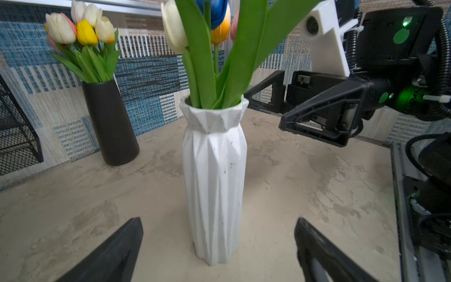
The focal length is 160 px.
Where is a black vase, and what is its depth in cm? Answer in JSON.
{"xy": [116, 138], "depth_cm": 42.5}
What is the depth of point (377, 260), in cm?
25.4
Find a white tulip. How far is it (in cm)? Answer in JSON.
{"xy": [93, 13], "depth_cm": 32.5}
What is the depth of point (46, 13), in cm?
38.2
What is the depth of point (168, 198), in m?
0.361
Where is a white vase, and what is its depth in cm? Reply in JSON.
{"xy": [215, 146], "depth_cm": 16.3}
